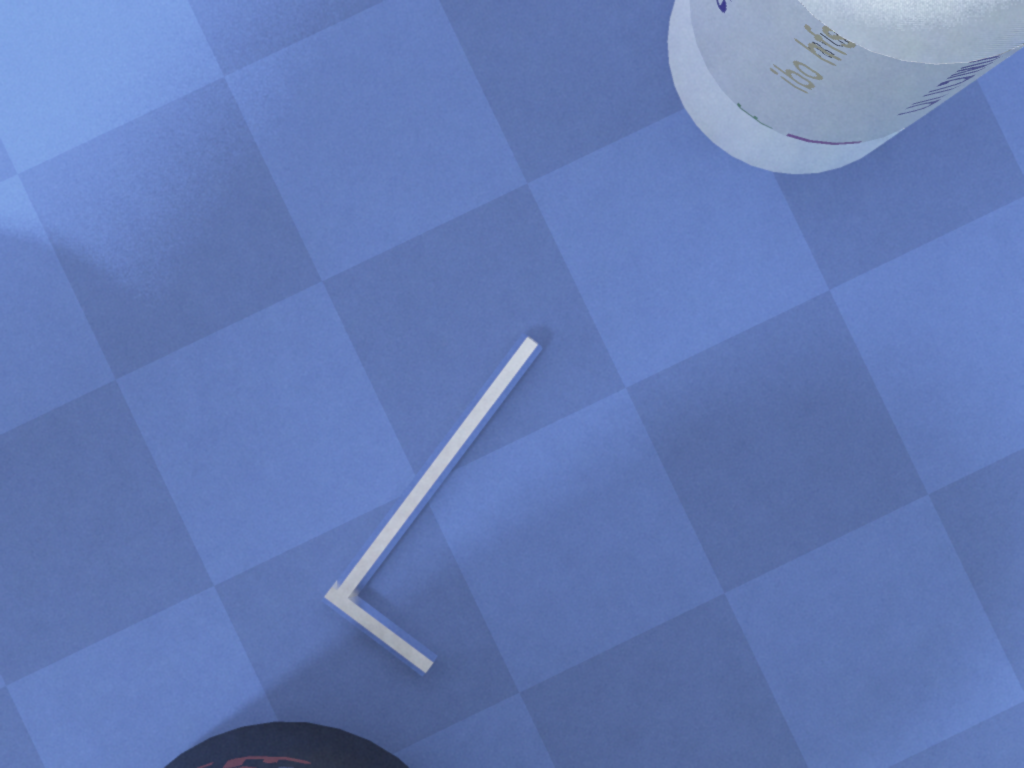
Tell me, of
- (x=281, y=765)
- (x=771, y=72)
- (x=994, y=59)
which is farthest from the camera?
(x=281, y=765)

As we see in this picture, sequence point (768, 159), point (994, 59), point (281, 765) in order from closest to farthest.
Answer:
point (994, 59)
point (281, 765)
point (768, 159)

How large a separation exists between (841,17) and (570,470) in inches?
5.78

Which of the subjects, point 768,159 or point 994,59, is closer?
point 994,59

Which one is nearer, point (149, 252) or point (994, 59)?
point (994, 59)

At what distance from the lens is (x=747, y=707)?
366 millimetres

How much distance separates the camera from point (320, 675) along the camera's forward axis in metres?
0.36

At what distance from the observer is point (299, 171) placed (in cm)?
36.7

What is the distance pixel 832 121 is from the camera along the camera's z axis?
0.31 meters

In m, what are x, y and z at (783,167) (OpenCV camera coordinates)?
(0.061, -0.049, 0.362)

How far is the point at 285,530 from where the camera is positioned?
0.36 m

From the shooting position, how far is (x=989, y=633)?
367 mm

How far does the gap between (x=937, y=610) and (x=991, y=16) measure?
0.18 meters

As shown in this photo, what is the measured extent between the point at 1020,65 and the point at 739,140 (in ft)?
0.24

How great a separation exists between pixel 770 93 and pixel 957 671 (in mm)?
146

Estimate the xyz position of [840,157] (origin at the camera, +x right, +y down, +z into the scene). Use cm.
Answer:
(7.1, -4.9, 34.8)

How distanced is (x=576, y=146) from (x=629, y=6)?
3.5 centimetres

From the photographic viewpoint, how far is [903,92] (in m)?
0.28

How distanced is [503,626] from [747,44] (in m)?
0.14

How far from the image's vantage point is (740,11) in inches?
11.20

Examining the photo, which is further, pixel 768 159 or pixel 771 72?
pixel 768 159

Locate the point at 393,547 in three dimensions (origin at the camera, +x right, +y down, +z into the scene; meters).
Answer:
(-0.027, 0.037, 0.363)

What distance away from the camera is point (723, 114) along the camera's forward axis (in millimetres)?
342
